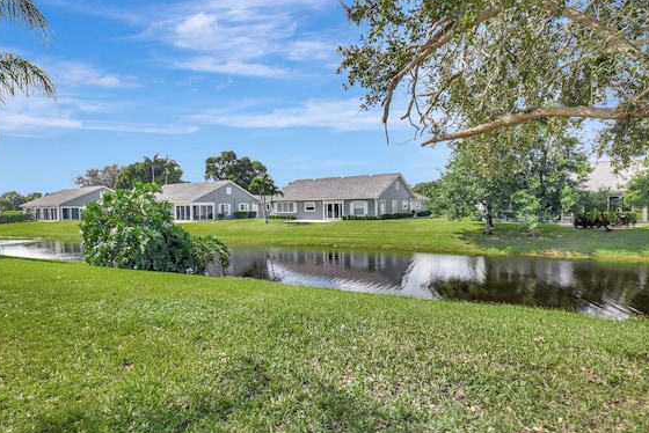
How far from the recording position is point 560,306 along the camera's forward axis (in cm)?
1077

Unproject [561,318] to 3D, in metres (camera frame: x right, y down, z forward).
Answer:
(4.91, 2.13, 7.89)

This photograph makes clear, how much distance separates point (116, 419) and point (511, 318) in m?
6.87

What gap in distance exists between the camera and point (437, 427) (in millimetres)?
3443

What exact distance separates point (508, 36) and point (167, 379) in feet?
21.2

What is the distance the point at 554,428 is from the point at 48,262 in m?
14.5

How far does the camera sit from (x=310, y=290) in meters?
10.2

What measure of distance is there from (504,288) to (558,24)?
28.7ft

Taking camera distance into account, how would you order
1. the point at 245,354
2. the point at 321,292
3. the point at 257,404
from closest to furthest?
1. the point at 257,404
2. the point at 245,354
3. the point at 321,292

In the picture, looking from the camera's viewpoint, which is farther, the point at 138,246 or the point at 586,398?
the point at 138,246

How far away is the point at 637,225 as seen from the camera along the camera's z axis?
28103 millimetres

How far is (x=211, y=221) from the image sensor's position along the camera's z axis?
43.1 m

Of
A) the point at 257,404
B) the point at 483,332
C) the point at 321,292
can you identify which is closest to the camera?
the point at 257,404

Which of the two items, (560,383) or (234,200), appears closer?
(560,383)

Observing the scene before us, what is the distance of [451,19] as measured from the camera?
5054 millimetres

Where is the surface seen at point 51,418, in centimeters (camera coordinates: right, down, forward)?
(-250, 185, 343)

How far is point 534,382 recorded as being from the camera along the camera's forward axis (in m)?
4.34

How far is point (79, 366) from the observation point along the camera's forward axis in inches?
175

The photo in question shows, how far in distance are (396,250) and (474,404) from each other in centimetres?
2005

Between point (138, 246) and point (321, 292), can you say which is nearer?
point (321, 292)

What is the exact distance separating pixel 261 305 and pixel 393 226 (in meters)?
24.8

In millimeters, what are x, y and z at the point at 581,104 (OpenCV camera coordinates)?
(5337, -2321, 7987)

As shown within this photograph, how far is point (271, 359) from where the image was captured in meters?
4.81
